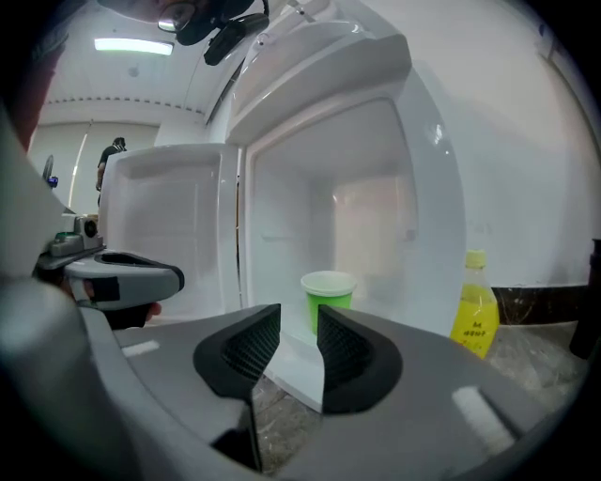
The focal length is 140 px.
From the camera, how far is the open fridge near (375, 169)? 22.8 cm.
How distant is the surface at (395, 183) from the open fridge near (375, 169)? 4.6 cm.
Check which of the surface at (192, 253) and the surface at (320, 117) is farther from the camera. The surface at (192, 253).
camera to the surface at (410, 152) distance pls 8.4 cm.
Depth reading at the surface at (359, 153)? 19.9 cm.
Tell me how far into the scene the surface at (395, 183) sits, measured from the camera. 21.3 cm.
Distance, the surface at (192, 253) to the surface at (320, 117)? 30.6 cm.
